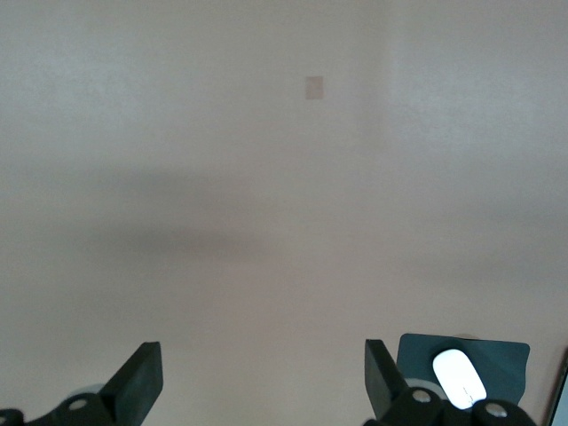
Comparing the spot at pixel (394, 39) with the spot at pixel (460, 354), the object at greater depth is the spot at pixel (460, 354).
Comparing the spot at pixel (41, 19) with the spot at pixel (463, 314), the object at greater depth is the spot at pixel (463, 314).
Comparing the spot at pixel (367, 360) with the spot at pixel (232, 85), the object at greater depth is the spot at pixel (232, 85).
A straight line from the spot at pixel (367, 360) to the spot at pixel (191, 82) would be 17 in long.
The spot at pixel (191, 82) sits 18 in from the camera.
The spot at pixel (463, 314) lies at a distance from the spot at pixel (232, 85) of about 19 in.
